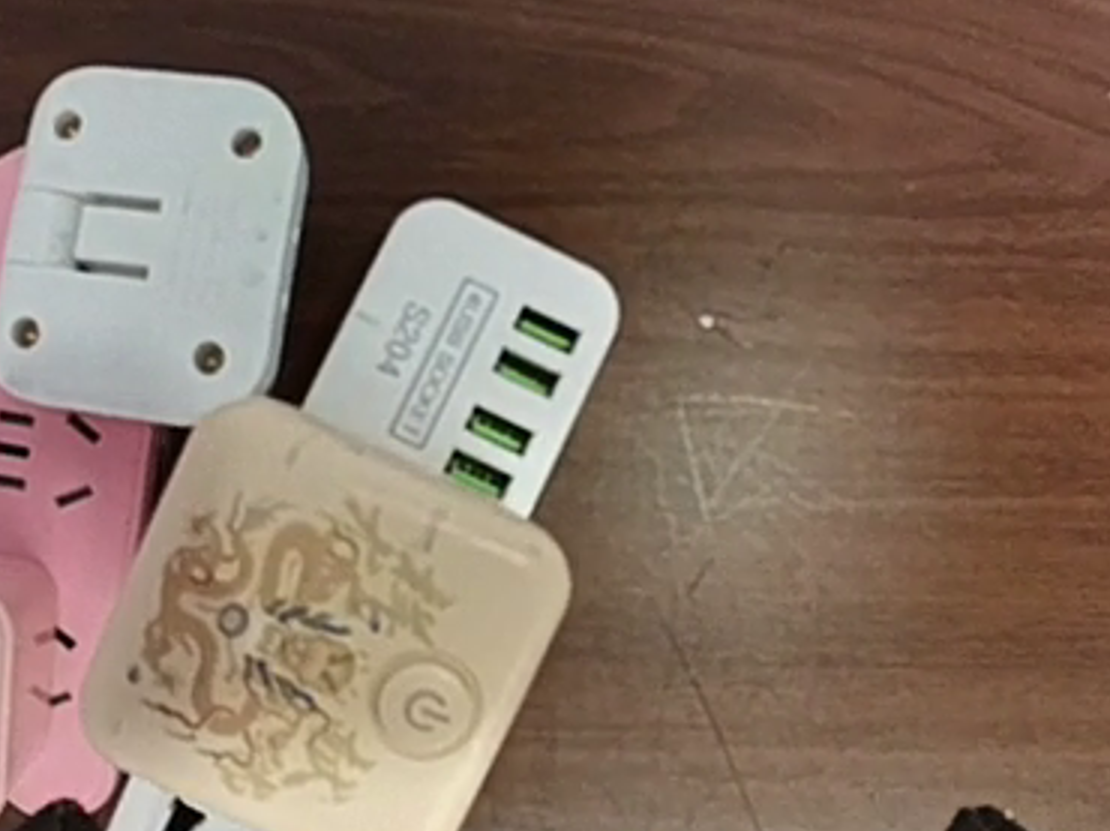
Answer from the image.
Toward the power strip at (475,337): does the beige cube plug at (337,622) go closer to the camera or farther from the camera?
farther
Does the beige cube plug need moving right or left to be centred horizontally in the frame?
right
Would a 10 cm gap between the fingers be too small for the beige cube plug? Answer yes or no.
No
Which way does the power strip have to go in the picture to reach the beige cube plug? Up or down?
down
